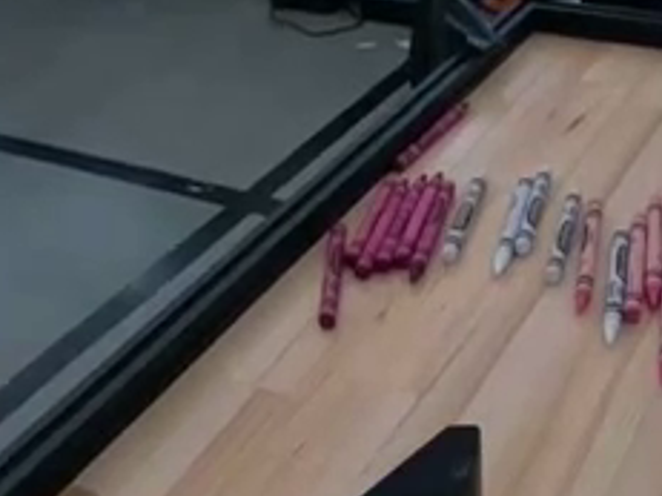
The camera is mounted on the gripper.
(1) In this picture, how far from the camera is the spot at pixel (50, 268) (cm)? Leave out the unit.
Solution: 209.7
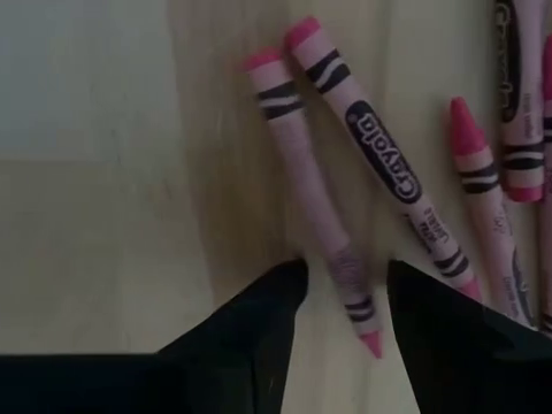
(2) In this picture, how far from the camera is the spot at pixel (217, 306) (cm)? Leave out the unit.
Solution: 10.8
